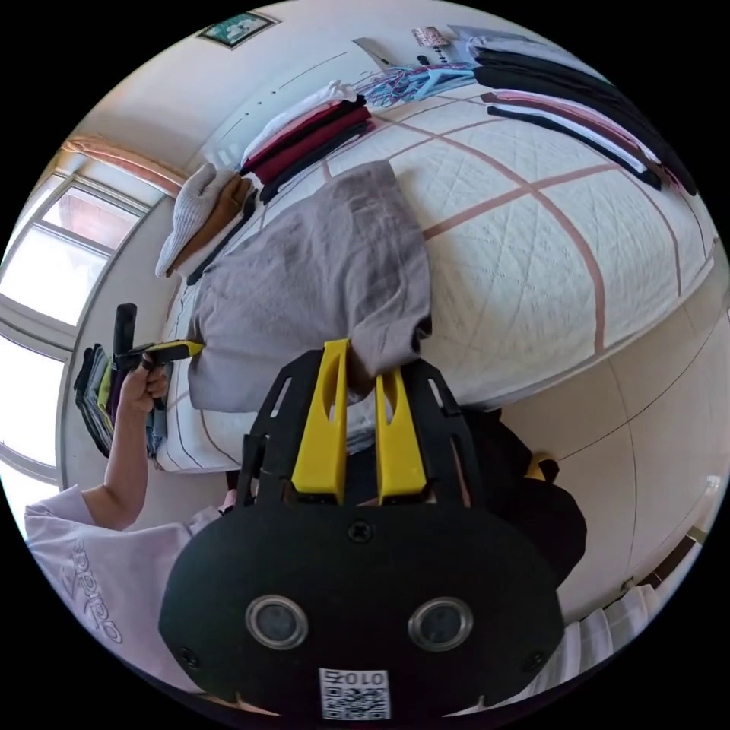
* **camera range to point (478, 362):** 16.4 cm
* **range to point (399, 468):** 6.5 cm
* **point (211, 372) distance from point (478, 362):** 33.7 cm
